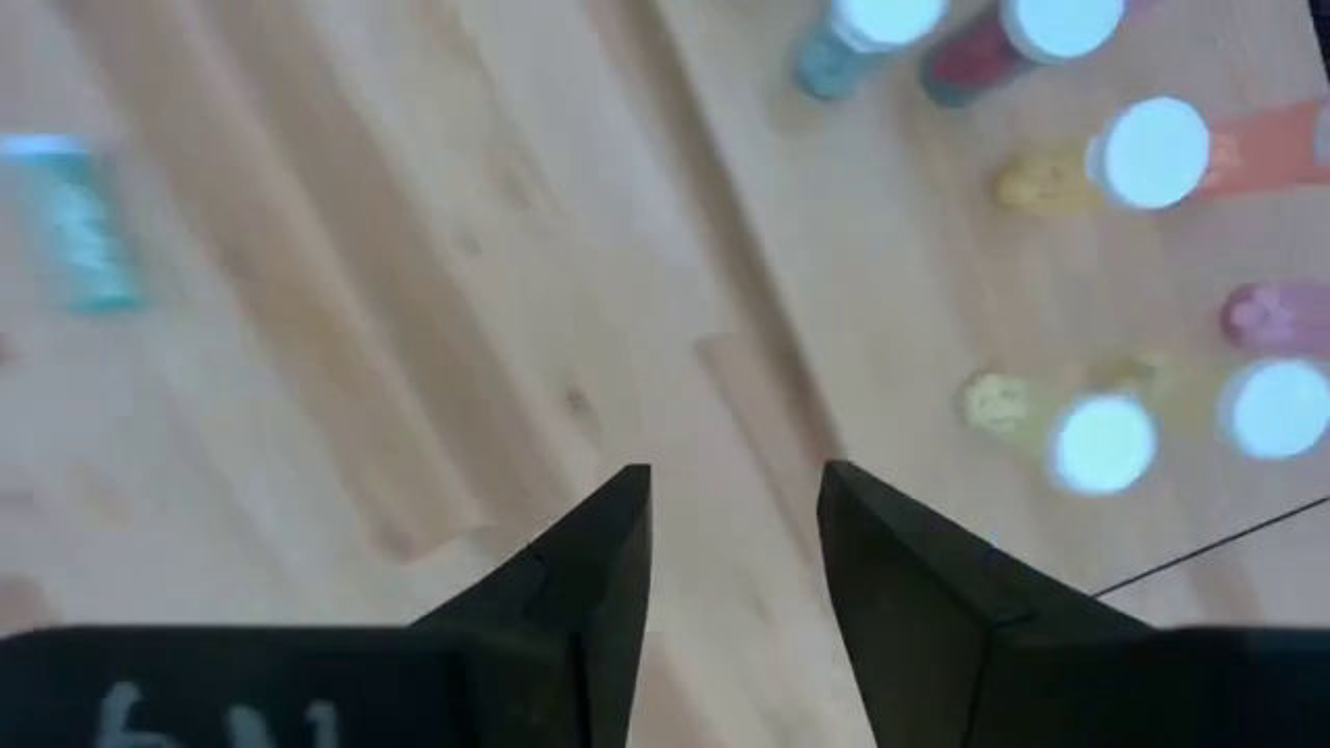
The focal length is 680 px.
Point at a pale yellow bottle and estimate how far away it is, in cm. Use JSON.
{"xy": [1083, 433], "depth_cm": 17.5}
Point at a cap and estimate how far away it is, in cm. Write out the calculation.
Pixel: (1277, 393)
Opposite edges: (1273, 360), (1273, 460)
Size in pixels = 460 - 360 = 100 px
Real size ≈ 2.7 cm
Distance = focal length · real size / size in pixels = 680 · 2.7 / 100 = 18.4 cm
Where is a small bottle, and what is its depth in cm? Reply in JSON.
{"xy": [1027, 34], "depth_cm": 15.9}
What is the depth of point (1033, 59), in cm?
16.7
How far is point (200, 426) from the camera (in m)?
0.272
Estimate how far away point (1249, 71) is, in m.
0.220
